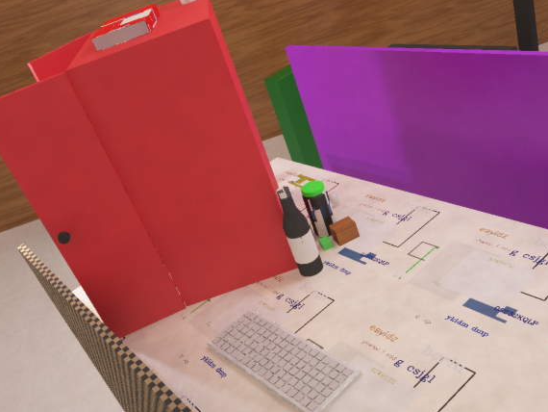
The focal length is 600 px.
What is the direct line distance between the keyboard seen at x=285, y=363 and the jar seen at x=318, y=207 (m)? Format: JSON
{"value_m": 0.45}

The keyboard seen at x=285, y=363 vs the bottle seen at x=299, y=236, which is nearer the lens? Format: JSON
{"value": "keyboard"}

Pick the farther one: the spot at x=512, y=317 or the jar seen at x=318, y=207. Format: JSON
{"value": "jar seen at x=318, y=207"}

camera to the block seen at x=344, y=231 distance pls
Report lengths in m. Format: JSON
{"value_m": 1.50}

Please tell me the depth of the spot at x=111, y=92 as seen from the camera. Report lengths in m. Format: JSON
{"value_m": 1.24}

